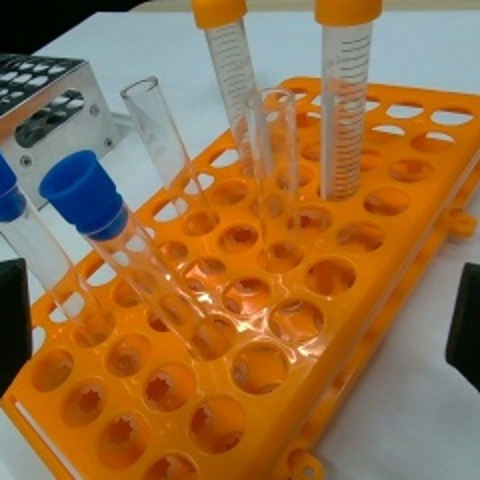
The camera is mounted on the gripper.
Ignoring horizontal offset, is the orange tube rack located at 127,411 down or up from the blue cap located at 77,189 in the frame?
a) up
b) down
b
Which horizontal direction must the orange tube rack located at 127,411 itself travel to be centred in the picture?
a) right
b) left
a
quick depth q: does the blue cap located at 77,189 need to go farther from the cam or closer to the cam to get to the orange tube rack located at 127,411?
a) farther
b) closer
a
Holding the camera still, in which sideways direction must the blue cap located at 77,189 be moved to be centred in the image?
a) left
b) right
b
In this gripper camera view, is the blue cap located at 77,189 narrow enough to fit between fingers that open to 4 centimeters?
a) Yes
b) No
a
